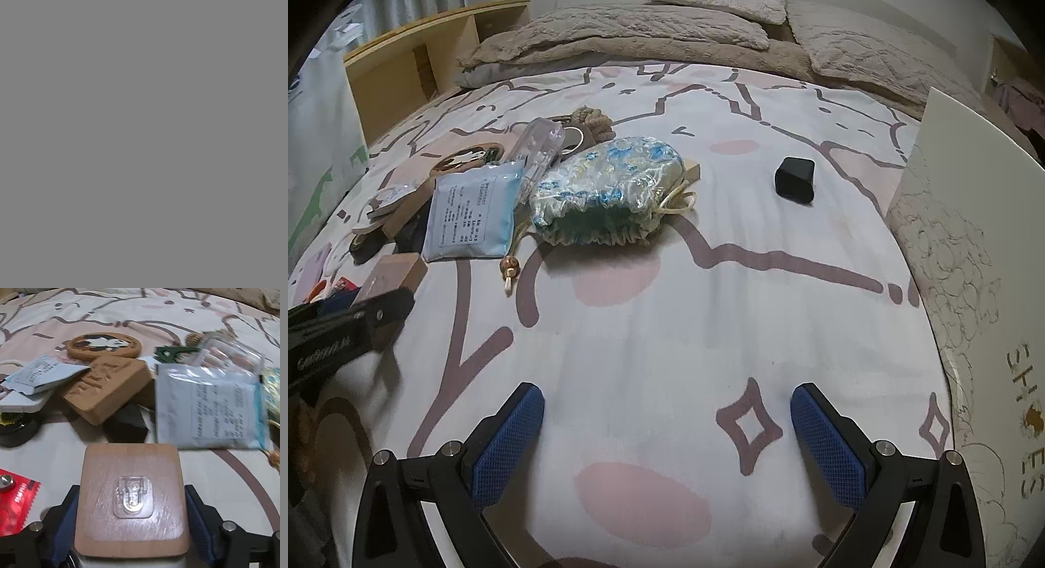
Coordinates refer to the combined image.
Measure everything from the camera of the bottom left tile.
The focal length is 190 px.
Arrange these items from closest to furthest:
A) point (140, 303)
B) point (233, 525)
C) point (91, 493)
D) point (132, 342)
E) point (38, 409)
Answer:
1. point (233, 525)
2. point (91, 493)
3. point (38, 409)
4. point (132, 342)
5. point (140, 303)

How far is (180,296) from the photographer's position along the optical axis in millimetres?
400

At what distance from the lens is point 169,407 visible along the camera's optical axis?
5.49 inches

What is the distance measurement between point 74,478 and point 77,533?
0.043 meters

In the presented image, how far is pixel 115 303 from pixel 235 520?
0.444 metres

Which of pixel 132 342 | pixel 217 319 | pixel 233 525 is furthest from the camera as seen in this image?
pixel 217 319

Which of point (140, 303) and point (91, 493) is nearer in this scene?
point (91, 493)

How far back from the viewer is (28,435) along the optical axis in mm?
139

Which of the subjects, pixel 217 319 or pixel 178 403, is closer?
pixel 178 403

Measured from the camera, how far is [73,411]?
0.164 m

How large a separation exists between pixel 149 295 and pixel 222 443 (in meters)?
0.449

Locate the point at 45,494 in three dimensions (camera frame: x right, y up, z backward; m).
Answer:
(-0.065, -0.045, -0.113)

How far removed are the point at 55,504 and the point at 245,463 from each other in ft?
0.470

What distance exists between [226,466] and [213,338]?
0.139 metres

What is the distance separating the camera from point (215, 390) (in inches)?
5.47

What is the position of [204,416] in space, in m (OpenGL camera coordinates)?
(0.048, 0.009, -0.138)

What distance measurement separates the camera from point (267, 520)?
10.2 centimetres

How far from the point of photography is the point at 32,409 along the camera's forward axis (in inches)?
4.96

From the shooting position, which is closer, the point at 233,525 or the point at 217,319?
the point at 233,525

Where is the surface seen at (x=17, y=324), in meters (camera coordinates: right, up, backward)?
(-0.252, 0.223, -0.295)

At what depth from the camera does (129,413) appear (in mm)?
137

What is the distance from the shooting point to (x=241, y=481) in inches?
4.86

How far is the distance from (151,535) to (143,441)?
2.60 inches
